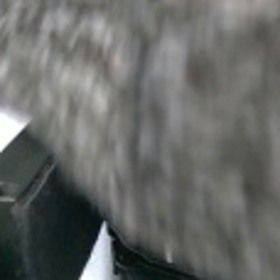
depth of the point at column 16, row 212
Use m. 0.075 m
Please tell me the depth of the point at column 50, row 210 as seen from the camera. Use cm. 8.2 cm
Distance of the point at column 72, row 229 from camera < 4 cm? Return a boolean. false
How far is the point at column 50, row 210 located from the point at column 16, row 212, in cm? 0.7 cm
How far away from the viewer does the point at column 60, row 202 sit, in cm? 8.5 cm
